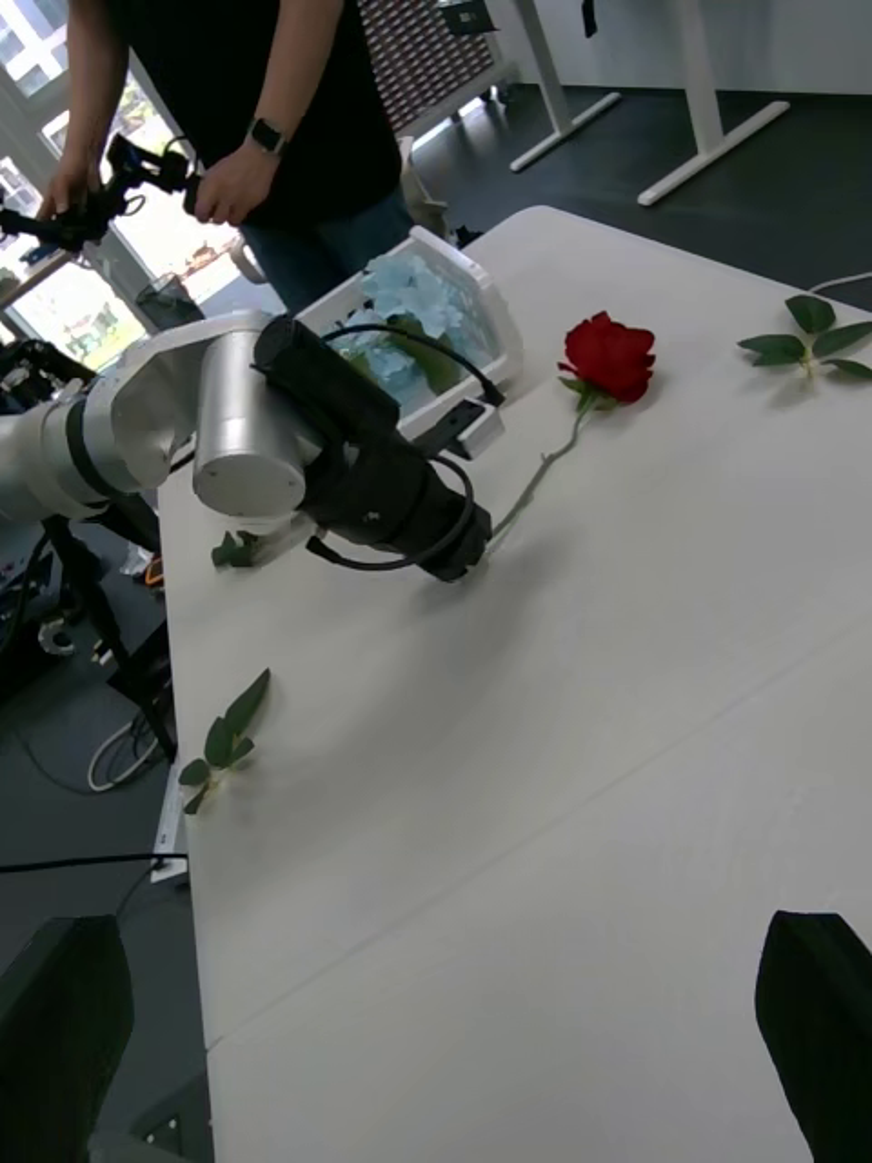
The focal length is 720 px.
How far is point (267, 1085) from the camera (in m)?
0.428
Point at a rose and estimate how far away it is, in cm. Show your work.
Pixel: (607, 357)
Opposite edges: (565, 337), (650, 374)
Size in pixels = √((650 - 565)² + (374 - 337)²) = 93 px
Actual size ≈ 9.3 cm
Depth = focal length · actual size / size in pixels = 720 · 9.3 / 93 = 72.0 cm
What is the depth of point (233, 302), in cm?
410.0
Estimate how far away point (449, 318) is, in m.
0.784
